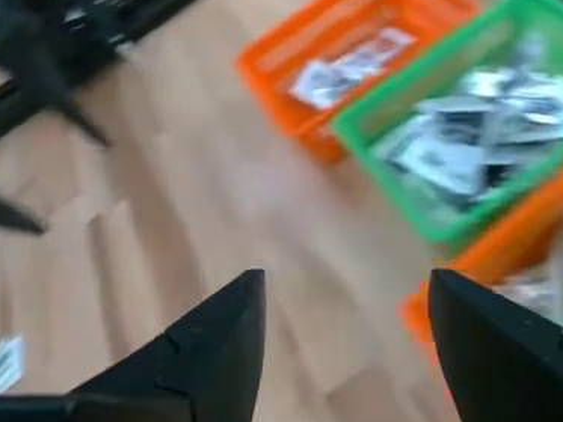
Distance, the point at (444, 284) to the point at (409, 128)? Answer in a sentence. The actual distance between the point at (444, 284) and the point at (409, 128) is close to 21.1 centimeters.
For this image, determine the depth of the point at (325, 324). Tell me briefly. The depth of the point at (325, 324) is 30.4 centimeters.
Could you work out the distance between the point at (206, 407) and the point at (181, 376)? Answer in a sentence. The direct distance between the point at (206, 407) and the point at (181, 376) works out to 0.6 centimeters.
